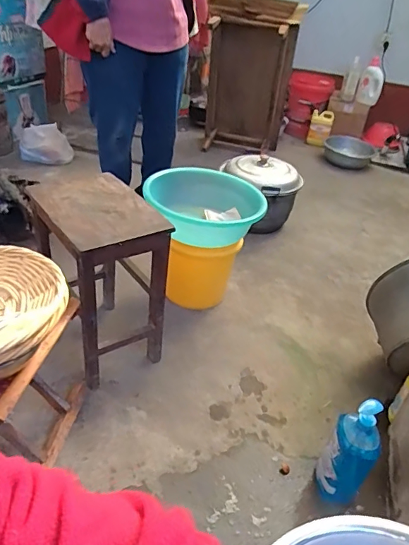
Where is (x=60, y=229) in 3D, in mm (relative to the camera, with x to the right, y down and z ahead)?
(-318, -95, 955)

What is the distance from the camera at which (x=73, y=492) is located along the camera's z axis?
28.2cm

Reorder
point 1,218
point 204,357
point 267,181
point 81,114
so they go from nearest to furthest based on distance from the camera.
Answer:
point 204,357 → point 1,218 → point 267,181 → point 81,114

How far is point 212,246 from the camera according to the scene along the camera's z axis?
128.3 centimetres

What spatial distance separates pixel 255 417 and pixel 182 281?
46.7 cm

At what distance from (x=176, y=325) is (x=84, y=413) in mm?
407

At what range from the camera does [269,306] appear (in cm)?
148.4

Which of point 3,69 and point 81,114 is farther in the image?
point 81,114

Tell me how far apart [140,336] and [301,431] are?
0.488m

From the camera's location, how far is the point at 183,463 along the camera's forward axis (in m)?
0.992

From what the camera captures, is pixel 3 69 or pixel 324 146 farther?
pixel 324 146

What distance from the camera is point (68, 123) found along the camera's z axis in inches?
102.27

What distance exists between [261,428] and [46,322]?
66.4 centimetres

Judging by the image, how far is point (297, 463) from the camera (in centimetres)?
102.4

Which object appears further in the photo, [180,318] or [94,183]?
[180,318]

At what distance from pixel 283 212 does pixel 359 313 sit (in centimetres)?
60.3

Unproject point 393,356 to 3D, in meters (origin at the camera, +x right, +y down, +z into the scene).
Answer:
(0.490, 0.219, 1.109)

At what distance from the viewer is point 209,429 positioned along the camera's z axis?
1.066 m

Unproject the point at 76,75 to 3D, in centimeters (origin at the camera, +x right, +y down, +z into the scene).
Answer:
(-69.1, -106.0, 239.4)

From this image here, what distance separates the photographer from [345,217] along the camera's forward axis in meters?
2.148

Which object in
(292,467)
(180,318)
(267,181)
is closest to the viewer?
(292,467)

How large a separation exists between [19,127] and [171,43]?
4.335ft

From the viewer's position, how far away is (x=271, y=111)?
2.544 m
